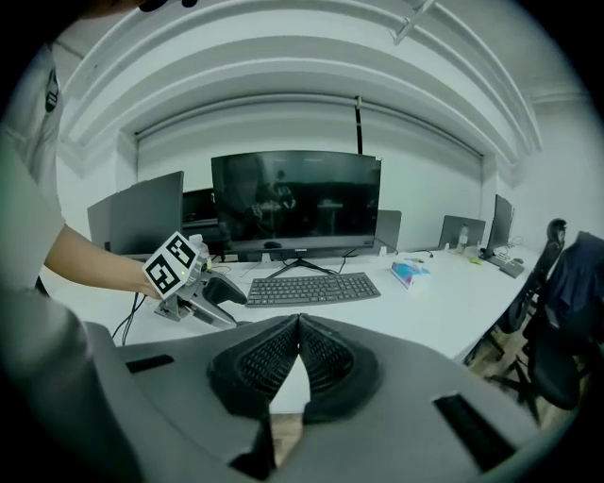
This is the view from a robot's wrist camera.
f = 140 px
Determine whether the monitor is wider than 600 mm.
No.
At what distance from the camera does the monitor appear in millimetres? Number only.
482
